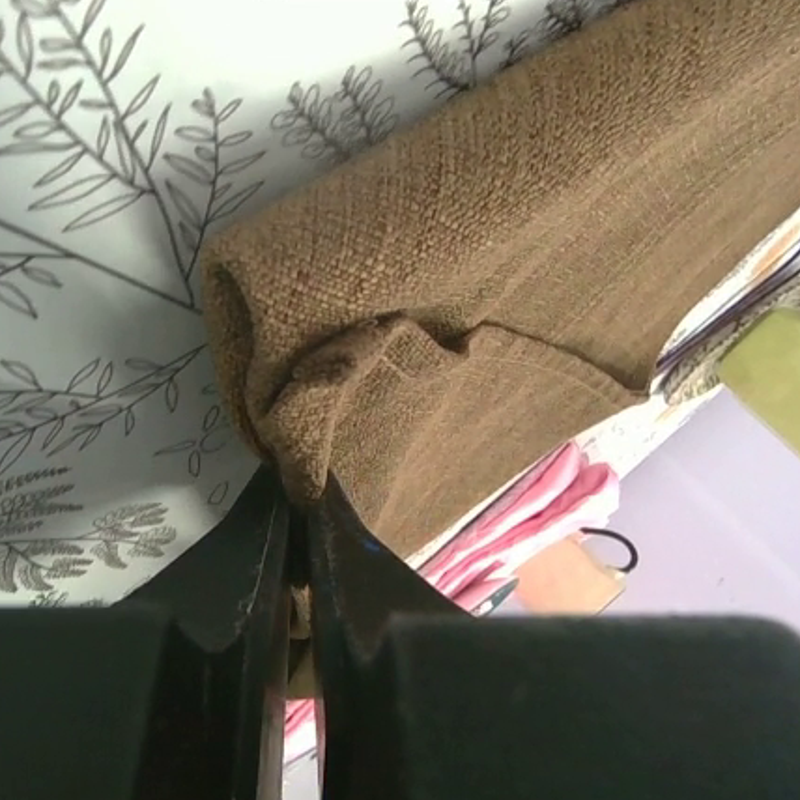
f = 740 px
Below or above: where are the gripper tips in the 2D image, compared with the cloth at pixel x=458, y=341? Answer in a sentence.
The gripper tips appear below the cloth at pixel x=458, y=341 in the 2D image.
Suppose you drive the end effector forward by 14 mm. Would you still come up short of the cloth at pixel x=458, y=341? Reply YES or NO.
YES
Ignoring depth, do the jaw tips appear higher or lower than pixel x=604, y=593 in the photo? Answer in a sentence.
The jaw tips are higher in the photo.
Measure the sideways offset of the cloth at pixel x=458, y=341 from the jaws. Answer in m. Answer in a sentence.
To line the gripper up with the cloth at pixel x=458, y=341, it needs to move 0.035 m right.
